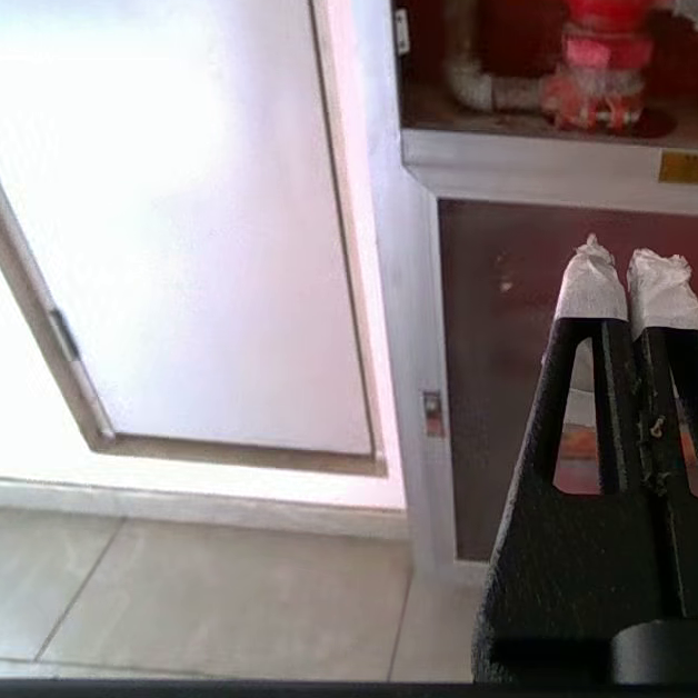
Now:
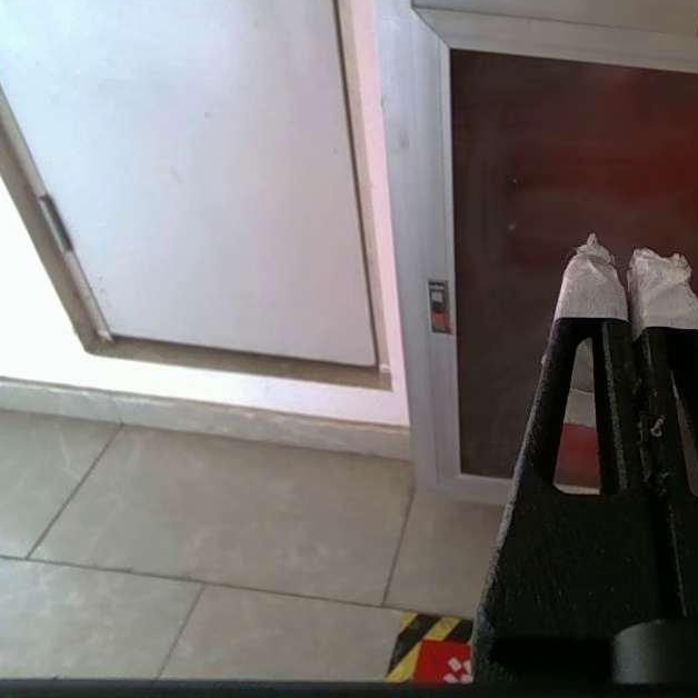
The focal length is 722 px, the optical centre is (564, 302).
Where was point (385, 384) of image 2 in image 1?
[381, 470]
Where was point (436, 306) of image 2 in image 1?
[430, 413]
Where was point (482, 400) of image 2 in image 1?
[476, 494]
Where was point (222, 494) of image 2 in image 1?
[225, 584]
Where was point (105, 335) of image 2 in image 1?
[108, 433]
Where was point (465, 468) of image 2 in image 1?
[461, 554]
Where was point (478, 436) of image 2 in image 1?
[472, 522]
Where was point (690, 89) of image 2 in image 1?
[654, 225]
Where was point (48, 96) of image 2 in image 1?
[60, 222]
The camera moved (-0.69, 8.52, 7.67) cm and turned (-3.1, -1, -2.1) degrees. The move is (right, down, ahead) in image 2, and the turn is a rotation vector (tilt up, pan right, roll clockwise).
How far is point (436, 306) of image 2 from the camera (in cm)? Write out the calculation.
Match in image 1: (430, 413)
Lens distortion: small
Corrected for the turn = (430, 413) rotated by (3.1, 1, 2.1) degrees = (441, 368)
Shift in y = 368 - 306 = 62 px
Pixels from centre = 368 - 302 = 66 px
Depth = (focal length × move down - pixels from centre × move ahead) / shift = (722 × 8.52 - 66 × 7.67) / 62 = (6151.44 - 506.22) / 62 = 5645.22 / 62 = 91.1 cm
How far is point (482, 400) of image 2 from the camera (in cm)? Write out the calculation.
Match in image 1: (476, 494)
Lens distortion: small
Corrected for the turn = (476, 494) rotated by (3.1, 1, 2.1) degrees = (484, 449)
Shift in y = 449 - 400 = 49 px
Pixels from centre = 449 - 302 = 147 px
Depth = (focal length × move down - pixels from centre × move ahead) / shift = (722 × 8.52 - 147 × 7.67) / 49 = (6151.44 - 1127.49) / 49 = 5023.95 / 49 = 102.5 cm
